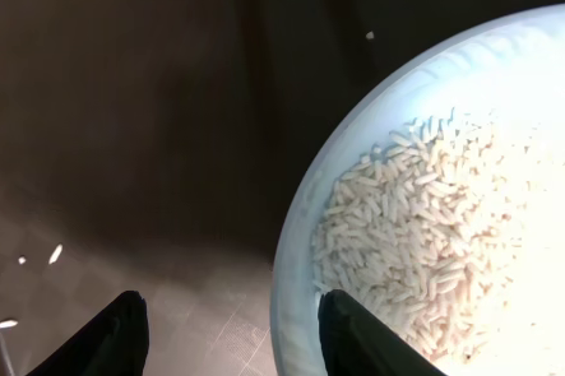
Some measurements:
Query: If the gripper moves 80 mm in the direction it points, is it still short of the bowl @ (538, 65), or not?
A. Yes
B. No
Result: B
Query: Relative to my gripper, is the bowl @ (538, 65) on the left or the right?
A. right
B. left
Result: A
